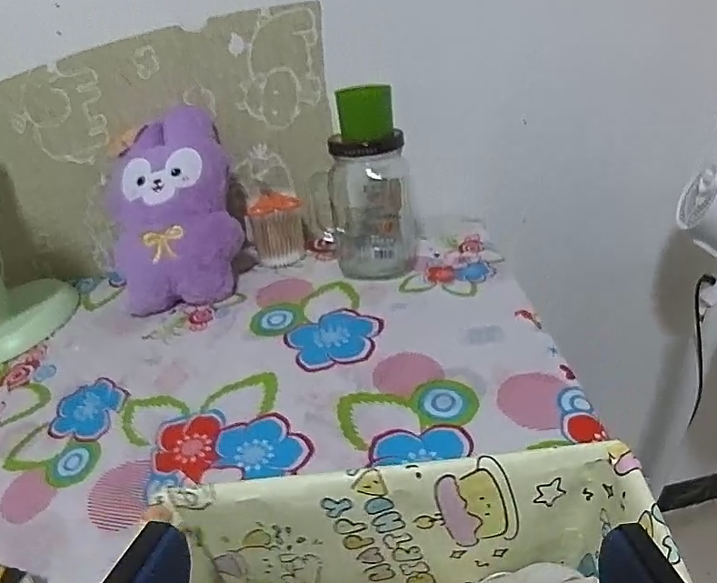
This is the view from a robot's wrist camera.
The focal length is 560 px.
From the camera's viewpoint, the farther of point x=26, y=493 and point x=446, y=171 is point x=446, y=171.
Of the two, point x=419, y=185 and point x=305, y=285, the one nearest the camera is point x=305, y=285.
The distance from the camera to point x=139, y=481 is 34.9 cm.
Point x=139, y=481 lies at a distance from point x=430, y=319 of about 27.5 cm.
